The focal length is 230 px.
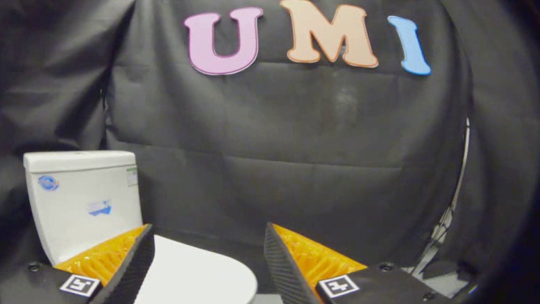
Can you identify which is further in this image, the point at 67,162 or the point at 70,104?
the point at 70,104

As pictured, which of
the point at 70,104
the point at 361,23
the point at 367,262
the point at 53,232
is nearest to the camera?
the point at 53,232

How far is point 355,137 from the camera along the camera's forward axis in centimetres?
72.2

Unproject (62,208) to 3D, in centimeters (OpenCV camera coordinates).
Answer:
(-48.2, 17.1, 36.0)

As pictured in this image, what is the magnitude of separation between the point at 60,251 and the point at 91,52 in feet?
2.60

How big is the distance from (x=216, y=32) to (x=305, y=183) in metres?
0.68

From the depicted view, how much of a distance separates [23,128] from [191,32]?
70.8 centimetres

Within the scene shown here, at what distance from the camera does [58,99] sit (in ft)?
1.56

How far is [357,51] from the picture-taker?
0.69 m

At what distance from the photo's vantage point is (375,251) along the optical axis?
775 millimetres

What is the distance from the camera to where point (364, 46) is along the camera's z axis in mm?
688

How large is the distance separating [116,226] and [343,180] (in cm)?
72.4

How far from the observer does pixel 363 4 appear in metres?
0.67

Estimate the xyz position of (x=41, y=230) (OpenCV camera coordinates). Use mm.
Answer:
(-547, 249, 313)

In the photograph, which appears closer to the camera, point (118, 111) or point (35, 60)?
point (35, 60)

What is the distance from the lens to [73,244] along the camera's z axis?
0.37 meters

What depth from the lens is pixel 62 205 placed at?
0.36 m
